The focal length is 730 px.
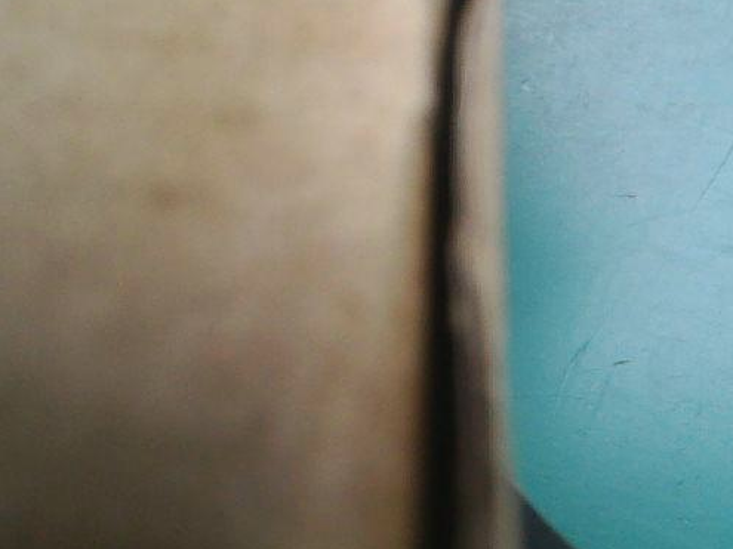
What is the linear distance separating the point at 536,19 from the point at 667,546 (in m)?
0.182

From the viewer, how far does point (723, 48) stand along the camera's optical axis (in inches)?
8.70

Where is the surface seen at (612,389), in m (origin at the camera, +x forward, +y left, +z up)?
(0.243, -0.082, -0.039)

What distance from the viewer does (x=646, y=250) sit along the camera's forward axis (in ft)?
0.765

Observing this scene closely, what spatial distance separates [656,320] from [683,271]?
1.8cm

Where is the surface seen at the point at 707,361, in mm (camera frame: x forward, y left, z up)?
(236, -111, -29)

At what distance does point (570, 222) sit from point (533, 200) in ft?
0.046

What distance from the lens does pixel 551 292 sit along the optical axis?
24.1 cm

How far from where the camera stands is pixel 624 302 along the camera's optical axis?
23.7 cm

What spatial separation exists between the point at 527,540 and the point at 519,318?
0.167 metres

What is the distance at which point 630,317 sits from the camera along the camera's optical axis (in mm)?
238

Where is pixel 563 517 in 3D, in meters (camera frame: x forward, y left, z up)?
(0.254, -0.068, -0.084)

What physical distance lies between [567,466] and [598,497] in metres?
0.015

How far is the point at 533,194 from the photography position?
0.772 ft

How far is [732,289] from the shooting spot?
231mm

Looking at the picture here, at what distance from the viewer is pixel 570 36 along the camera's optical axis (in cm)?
22.6

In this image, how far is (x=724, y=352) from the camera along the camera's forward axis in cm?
23.5

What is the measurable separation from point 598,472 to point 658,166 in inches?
4.13
